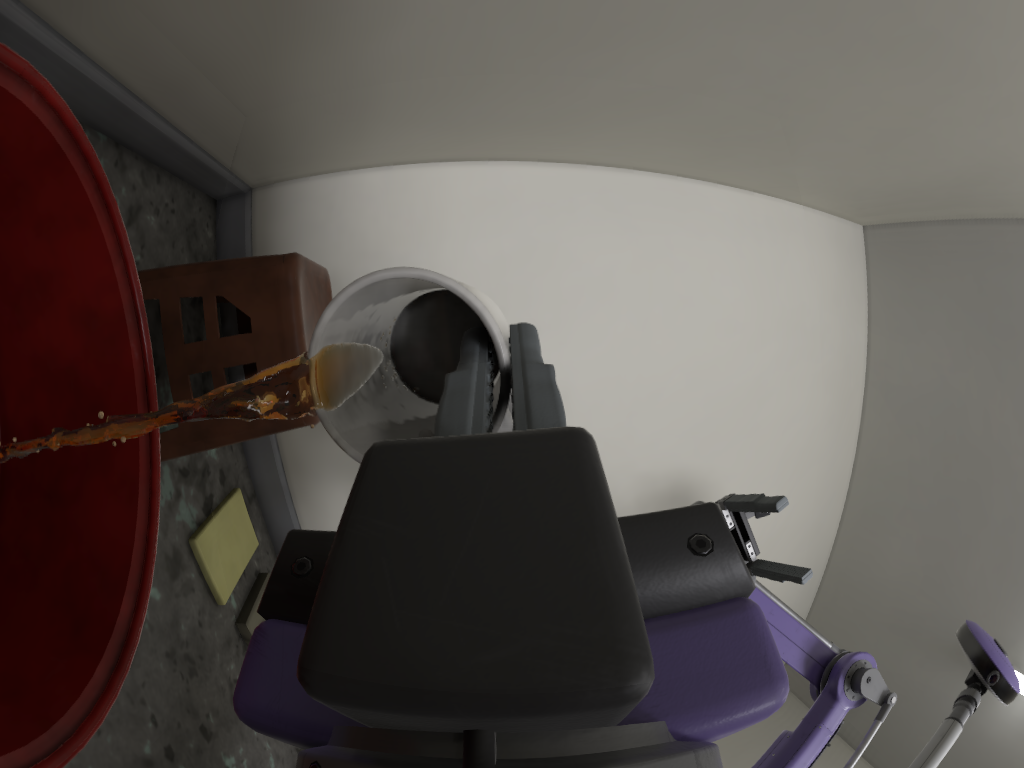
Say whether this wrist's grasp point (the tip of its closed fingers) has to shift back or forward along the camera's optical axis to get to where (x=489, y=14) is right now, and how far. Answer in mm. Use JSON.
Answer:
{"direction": "forward", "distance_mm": 170}

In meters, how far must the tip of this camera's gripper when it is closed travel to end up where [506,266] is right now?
0.831

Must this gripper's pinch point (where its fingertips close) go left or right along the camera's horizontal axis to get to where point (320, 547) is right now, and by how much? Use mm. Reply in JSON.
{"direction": "left", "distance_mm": 30}

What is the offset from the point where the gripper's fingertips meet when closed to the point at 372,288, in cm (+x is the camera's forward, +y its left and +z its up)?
(-2.7, 4.9, 1.9)

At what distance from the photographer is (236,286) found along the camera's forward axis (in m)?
0.470

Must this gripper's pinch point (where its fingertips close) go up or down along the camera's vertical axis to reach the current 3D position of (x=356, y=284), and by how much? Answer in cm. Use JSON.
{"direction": "up", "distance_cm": 1.8}

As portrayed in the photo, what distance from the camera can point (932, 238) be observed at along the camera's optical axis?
93.8 centimetres

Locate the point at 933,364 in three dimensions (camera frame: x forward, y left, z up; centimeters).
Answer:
(105.0, -191.6, 8.9)

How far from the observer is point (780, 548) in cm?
147.1

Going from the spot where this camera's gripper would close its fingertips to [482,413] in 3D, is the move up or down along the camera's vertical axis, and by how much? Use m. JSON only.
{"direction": "down", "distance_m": 0.026}

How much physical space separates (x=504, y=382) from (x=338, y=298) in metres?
0.068

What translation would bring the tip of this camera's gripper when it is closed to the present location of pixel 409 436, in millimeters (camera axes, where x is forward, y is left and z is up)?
(11, 43, -42)

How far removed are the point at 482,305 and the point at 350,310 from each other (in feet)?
0.187

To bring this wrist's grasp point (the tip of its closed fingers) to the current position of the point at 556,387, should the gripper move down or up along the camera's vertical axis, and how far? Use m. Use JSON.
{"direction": "down", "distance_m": 0.019}

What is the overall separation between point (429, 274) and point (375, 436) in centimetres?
7.6

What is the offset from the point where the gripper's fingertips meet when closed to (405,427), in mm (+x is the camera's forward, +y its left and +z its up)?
(19, 47, -39)

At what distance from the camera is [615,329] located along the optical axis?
3.453 ft

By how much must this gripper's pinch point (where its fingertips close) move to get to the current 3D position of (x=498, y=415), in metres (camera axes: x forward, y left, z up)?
(-0.028, 0.000, -0.029)

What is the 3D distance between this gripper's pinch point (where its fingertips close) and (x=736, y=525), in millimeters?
421

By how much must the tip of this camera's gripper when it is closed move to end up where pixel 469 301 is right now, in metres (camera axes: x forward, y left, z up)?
(-0.037, 0.010, 0.010)
